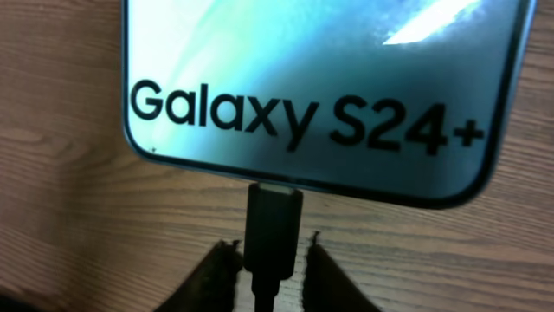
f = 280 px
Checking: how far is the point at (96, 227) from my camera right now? approx. 30.0 centimeters
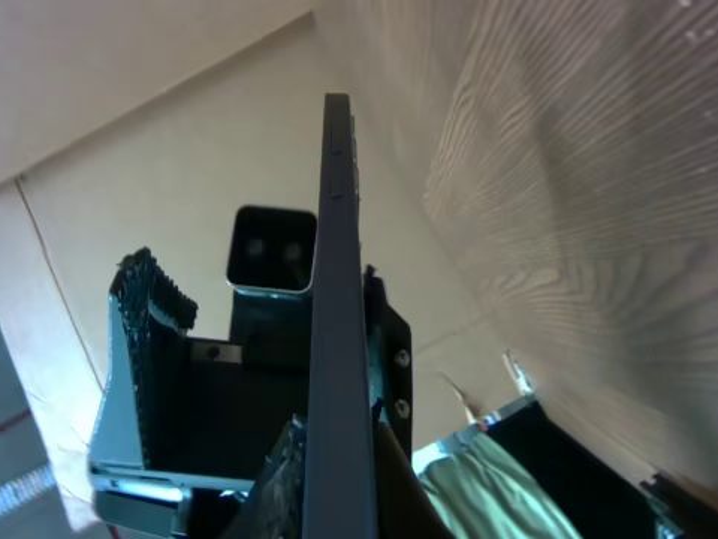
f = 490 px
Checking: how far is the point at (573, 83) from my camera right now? approx. 23.1 centimeters
